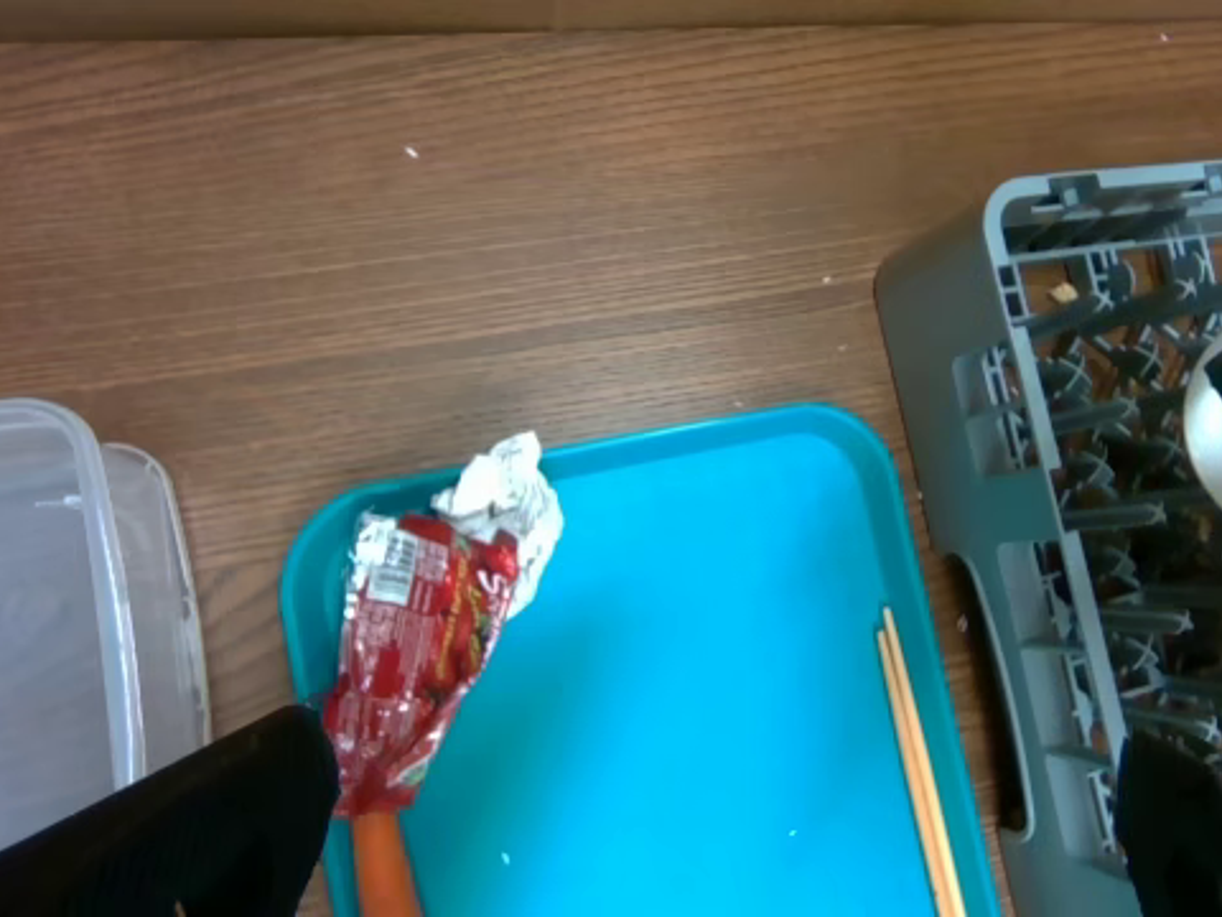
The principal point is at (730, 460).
> What translation vector, in cm, points from the camera to the red snack wrapper? Axes: x right, y up, z backward.
(-12.8, -5.3, -35.8)
